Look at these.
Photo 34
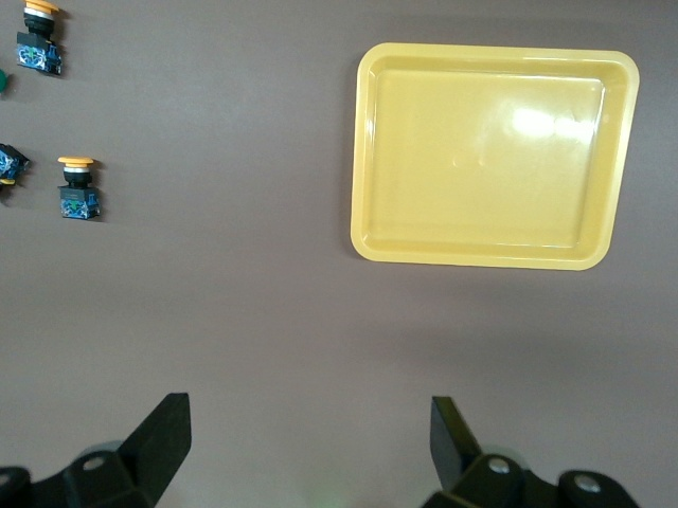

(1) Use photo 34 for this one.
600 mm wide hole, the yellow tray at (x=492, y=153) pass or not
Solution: Yes
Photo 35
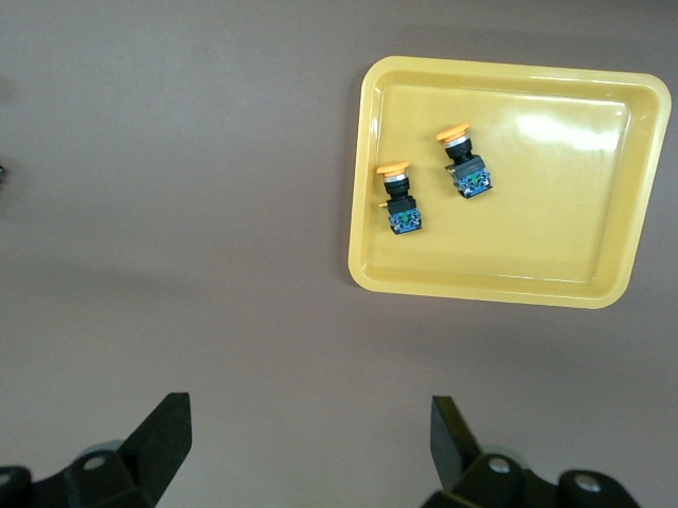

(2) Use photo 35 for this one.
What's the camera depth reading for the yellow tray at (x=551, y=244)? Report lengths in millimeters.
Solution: Approximately 501 mm
